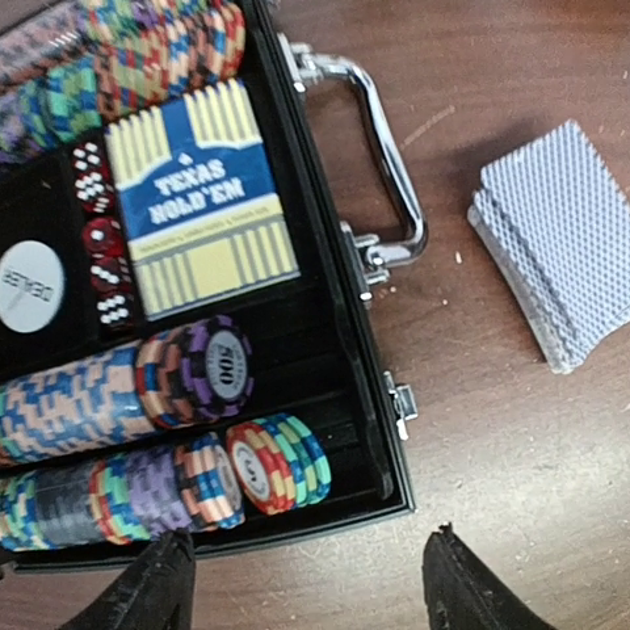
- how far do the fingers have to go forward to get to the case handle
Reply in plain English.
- Projected onto the approach axis, the distance from the fingertips to the case handle comes to 5.5 inches.
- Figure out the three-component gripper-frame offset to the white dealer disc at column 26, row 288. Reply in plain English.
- To touch the white dealer disc at column 26, row 288, the robot must shift its gripper 5.7 inches to the left, 0.9 inches up and 4.7 inches forward.
